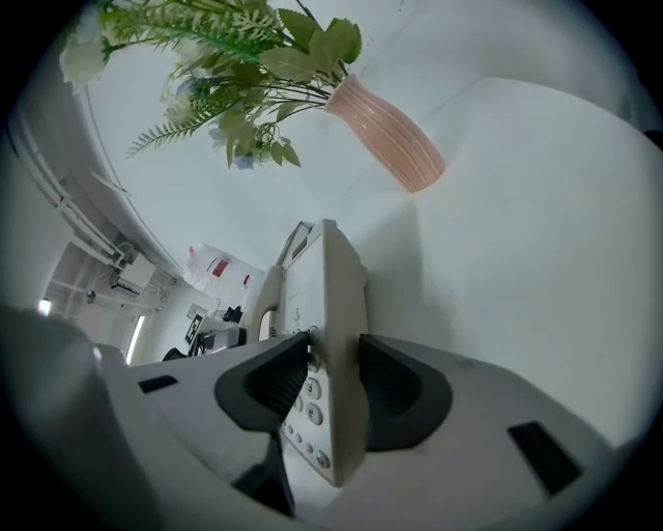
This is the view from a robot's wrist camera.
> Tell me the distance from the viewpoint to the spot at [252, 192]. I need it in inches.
18.2in
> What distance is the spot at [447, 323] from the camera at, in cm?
8.5cm
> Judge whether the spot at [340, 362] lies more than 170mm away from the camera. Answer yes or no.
no
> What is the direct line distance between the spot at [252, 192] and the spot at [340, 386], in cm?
55.3cm
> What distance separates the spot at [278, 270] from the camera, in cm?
18.8cm
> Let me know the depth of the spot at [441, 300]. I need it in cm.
9.5cm
